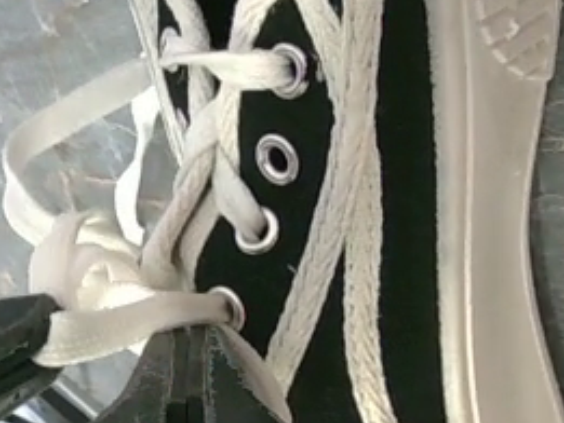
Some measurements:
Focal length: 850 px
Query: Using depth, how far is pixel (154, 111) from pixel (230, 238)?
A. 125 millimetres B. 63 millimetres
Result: A
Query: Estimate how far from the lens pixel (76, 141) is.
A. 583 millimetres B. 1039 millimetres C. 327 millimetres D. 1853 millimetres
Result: C
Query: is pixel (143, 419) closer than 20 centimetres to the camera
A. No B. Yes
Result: B
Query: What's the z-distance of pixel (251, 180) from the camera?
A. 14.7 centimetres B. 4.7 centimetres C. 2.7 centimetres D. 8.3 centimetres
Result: A
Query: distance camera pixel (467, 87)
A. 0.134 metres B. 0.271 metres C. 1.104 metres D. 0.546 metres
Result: A
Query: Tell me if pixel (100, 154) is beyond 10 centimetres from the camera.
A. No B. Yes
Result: B
